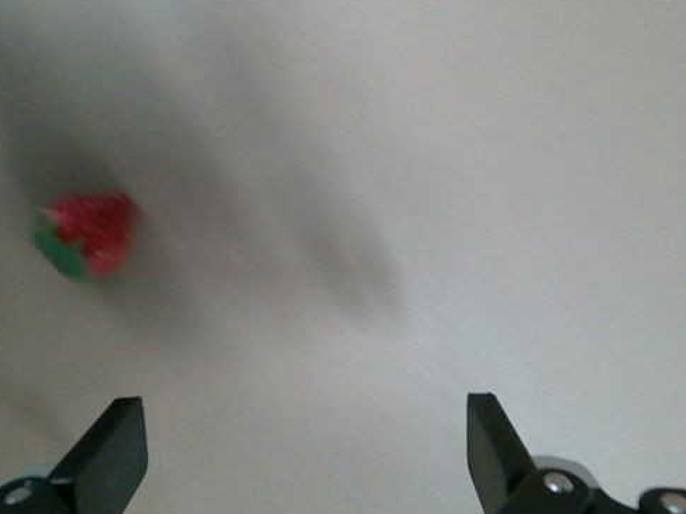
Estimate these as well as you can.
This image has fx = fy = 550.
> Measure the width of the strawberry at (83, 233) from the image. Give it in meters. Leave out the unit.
0.034
